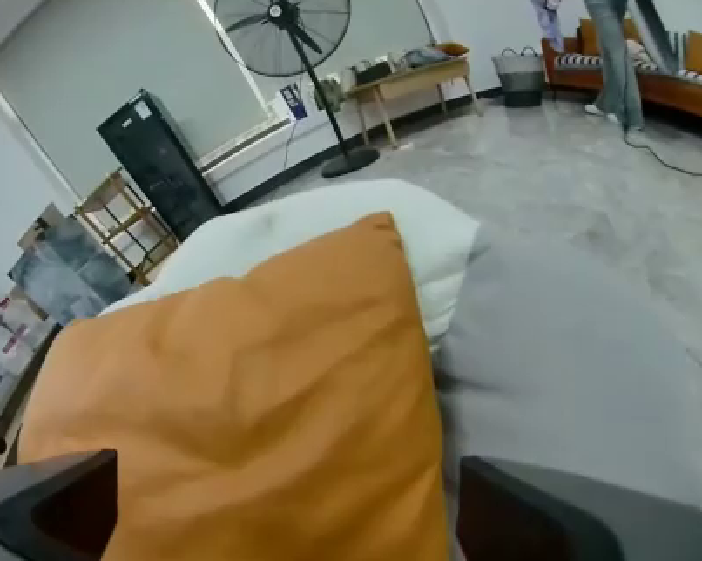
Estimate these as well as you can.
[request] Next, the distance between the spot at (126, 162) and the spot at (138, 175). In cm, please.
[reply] 11.1 cm.
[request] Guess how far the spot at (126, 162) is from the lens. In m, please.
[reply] 1.207 m.
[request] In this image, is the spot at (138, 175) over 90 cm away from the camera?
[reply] Yep.
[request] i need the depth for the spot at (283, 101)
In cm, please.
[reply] 193.7 cm.
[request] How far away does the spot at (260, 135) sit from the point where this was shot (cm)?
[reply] 205.5 cm.
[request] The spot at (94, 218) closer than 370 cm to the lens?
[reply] Yep.
